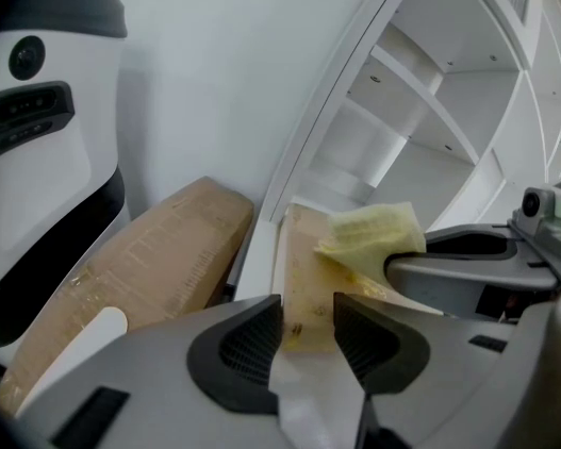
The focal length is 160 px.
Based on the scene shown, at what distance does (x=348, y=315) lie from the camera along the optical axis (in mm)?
80

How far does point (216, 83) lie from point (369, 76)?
358 millimetres

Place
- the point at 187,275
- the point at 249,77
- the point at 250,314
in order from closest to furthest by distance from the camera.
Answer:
the point at 250,314 → the point at 187,275 → the point at 249,77

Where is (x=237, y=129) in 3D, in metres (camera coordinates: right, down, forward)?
(-0.114, -0.241, 0.372)

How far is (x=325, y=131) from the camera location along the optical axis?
157 mm

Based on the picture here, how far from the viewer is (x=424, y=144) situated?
0.260 metres

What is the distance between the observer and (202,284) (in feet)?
0.724

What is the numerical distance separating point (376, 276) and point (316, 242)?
2.69 inches

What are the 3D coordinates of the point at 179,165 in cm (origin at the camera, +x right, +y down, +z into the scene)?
(-31.0, -17.5, 43.8)

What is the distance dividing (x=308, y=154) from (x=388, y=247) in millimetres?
135

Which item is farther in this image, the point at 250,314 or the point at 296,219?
the point at 296,219

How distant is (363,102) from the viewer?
0.260 meters

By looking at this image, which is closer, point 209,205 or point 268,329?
point 268,329

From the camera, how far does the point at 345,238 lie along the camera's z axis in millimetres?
106

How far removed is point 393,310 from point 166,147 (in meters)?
0.595

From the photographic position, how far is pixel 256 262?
0.573ft

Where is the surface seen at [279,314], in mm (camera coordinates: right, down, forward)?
(-2, 65, 109)

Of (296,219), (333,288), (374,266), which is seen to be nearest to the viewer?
(374,266)

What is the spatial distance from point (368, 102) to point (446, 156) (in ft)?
0.637

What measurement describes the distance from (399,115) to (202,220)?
0.425 metres

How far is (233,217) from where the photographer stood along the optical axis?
1.142ft

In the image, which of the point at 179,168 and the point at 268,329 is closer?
the point at 268,329

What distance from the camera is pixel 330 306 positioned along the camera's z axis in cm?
11.4
